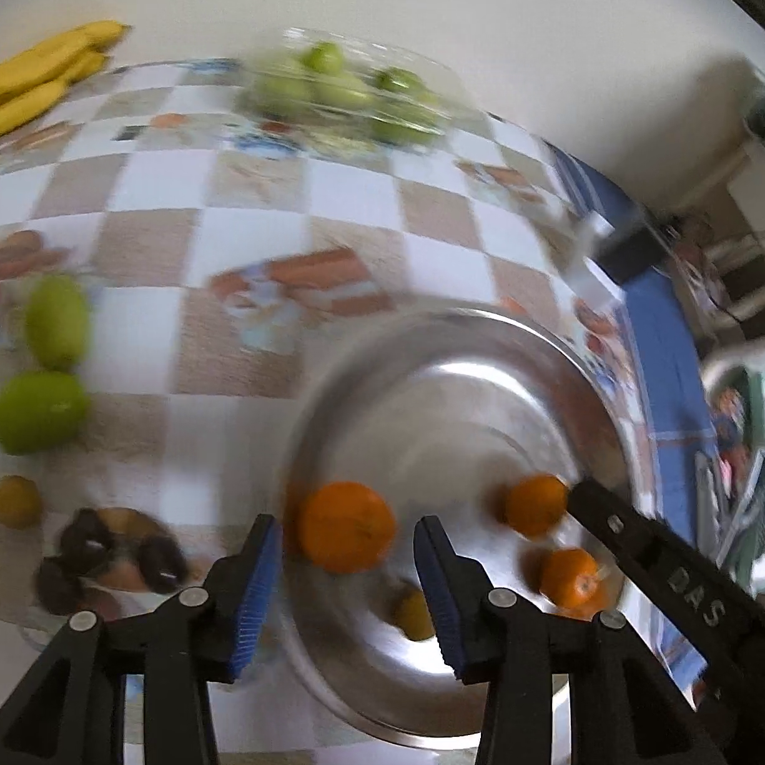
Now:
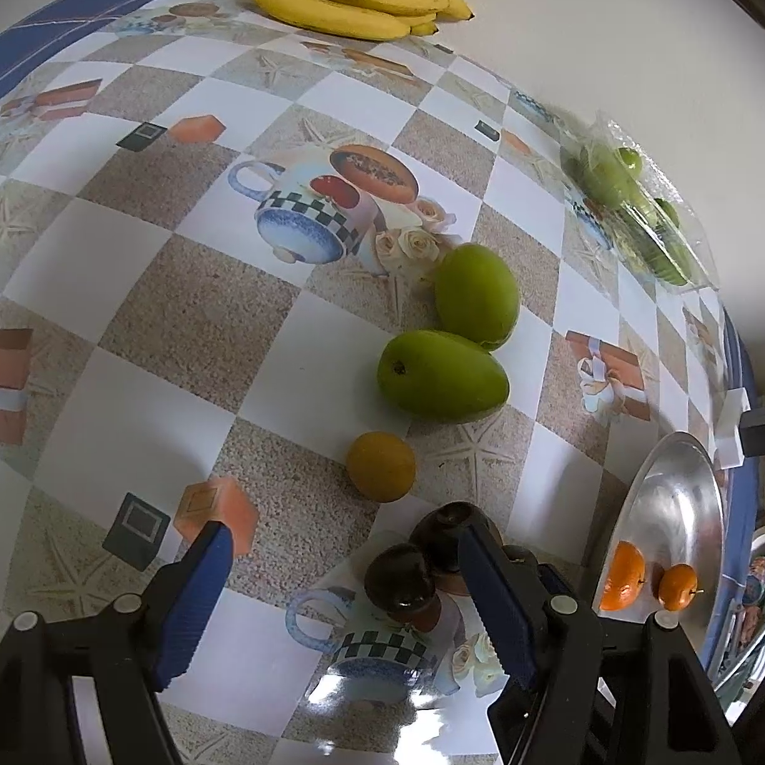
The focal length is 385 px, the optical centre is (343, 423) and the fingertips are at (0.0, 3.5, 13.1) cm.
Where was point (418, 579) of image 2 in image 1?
[54, 585]
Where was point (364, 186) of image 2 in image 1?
[4, 276]
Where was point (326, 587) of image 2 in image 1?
[32, 603]
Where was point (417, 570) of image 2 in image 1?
[55, 579]
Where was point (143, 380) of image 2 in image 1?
out of view
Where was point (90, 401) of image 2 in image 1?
out of view
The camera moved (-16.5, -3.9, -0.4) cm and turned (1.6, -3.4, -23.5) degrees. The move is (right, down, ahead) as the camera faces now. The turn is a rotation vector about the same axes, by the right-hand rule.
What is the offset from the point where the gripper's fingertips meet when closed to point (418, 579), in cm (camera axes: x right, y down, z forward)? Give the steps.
Same point in image 1: (54, 585)
Lens distortion: too large to triangulate
Depth by eye ≈ 13.3 cm
Right of the camera ≈ 2.8 cm
Down from the camera ≈ 5.8 cm
From the fingertips = (right, down, depth) − fingertips = (2.8, 5.8, 13.3) − (0.0, 3.5, 13.1) = (2.8, 2.3, 0.2) cm
Between the fingers? no
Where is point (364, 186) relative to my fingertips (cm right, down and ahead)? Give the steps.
Same point in image 1: (4, 276)
Lens distortion: too large to triangulate
Depth by eye ≈ 17.8 cm
Right of the camera ≈ 1.1 cm
Down from the camera ≈ -12.7 cm
From the fingertips = (right, down, depth) − fingertips = (1.1, -12.7, 17.8) − (0.0, 3.5, 13.1) = (1.1, -16.2, 4.7) cm
Between the fingers? no
